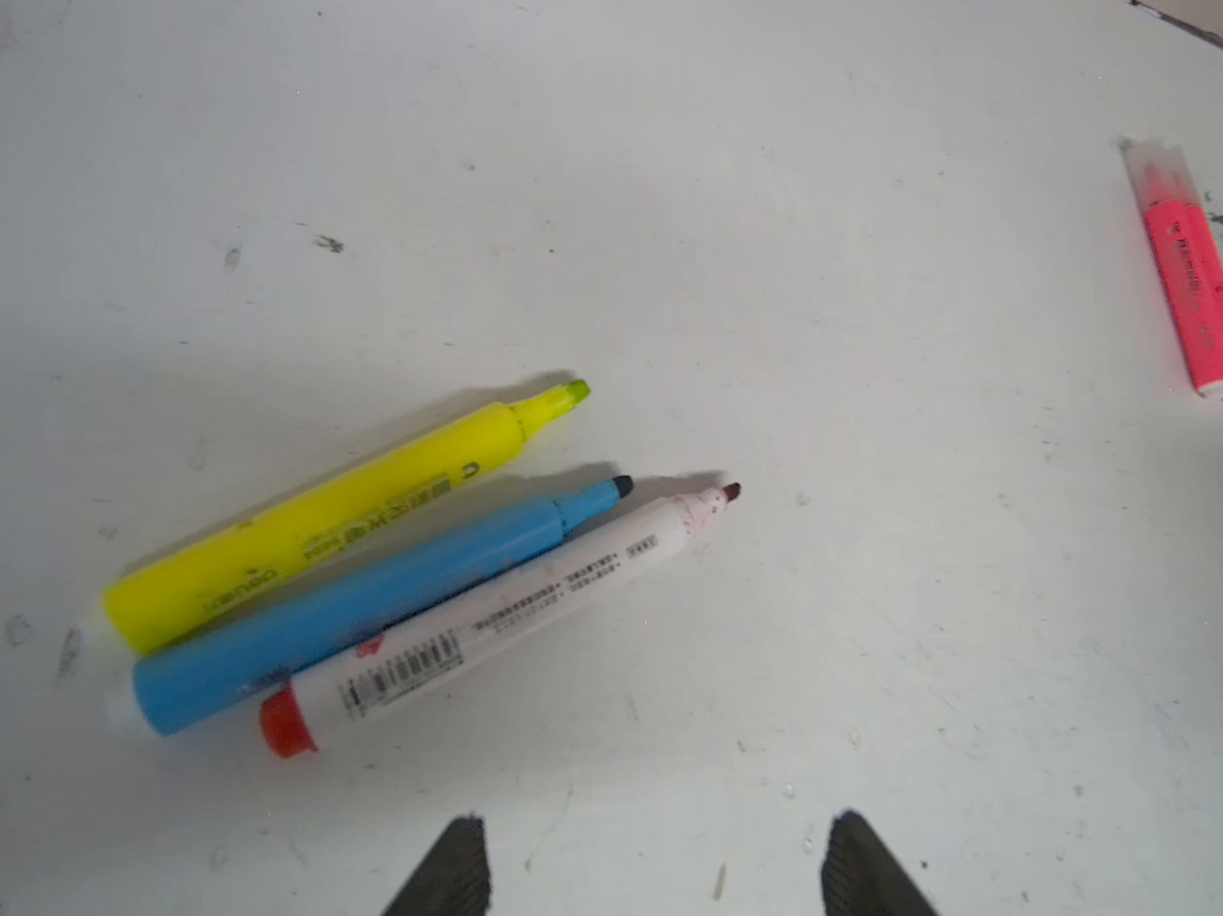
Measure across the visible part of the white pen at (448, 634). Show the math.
Physical size ≈ 12.3 cm
Endpoints: (266, 735), (717, 488)
Size in pixels = √((717 − 266)² + (735 − 488)²) = 514 px
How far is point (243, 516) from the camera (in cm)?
15.6
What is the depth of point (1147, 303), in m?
0.32
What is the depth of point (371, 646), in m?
0.15
